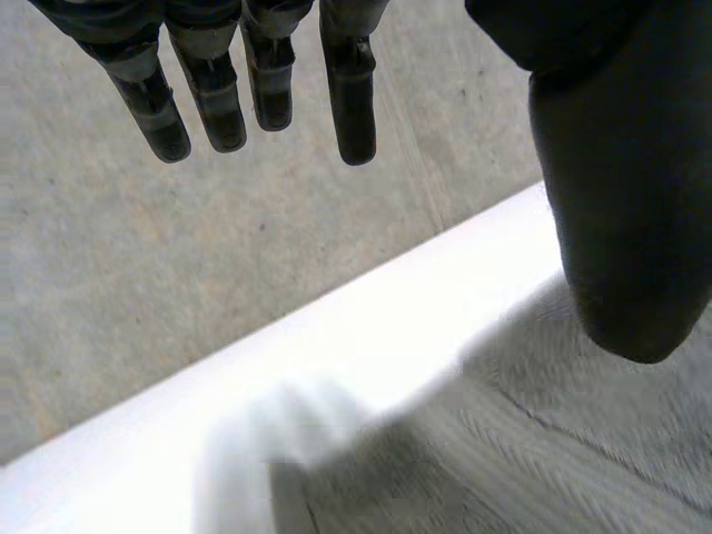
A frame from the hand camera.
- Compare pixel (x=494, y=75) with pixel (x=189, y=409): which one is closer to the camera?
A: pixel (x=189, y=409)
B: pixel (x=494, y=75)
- A
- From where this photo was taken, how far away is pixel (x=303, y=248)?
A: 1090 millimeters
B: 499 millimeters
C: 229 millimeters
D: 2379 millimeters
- B
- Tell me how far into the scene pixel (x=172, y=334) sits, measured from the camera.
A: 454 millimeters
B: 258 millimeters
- A
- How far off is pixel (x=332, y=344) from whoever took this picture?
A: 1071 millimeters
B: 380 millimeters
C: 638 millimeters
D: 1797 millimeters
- B
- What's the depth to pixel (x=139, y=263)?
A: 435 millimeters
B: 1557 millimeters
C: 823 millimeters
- A
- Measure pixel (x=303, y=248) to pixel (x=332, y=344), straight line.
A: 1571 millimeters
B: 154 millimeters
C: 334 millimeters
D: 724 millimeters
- B
